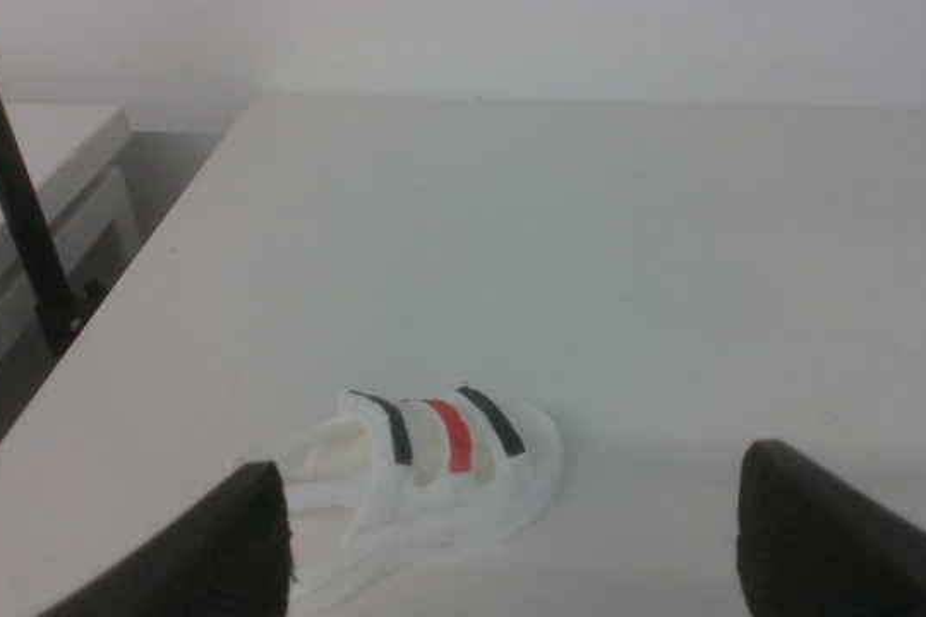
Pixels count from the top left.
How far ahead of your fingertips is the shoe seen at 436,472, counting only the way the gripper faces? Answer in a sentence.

To be level with the shoe seen at 436,472, the gripper must still advance 0.121 m.

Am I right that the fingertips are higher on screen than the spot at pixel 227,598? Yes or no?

Yes.

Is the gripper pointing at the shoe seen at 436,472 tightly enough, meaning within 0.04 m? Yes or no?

no

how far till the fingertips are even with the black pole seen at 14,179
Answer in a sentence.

Along where the gripper points, the separation between its tips and the black pole seen at 14,179 is 0.321 m.

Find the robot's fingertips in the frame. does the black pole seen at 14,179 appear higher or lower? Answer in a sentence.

The black pole seen at 14,179 is higher in the frame.

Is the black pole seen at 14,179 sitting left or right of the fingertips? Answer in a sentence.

In the photo, the black pole seen at 14,179 is found to the left of the gripper.

